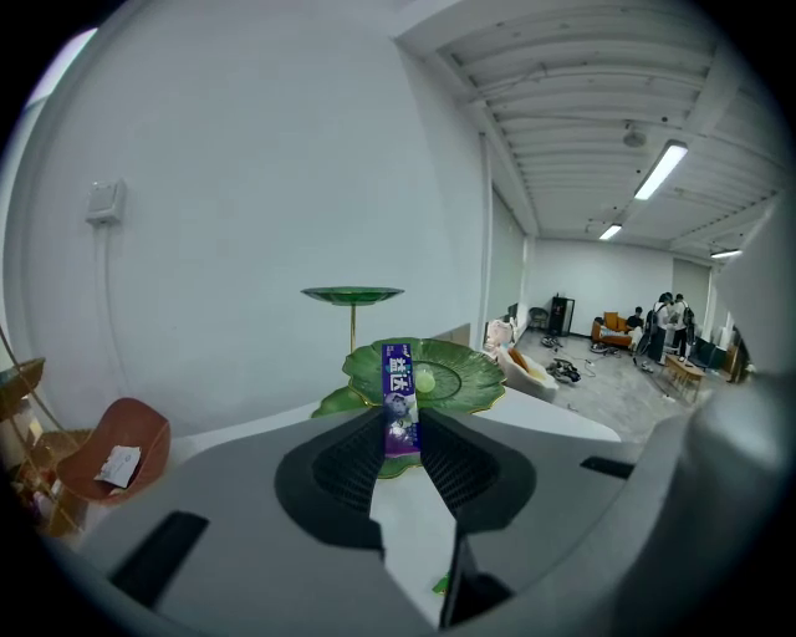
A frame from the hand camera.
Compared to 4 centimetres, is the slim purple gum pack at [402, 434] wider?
No

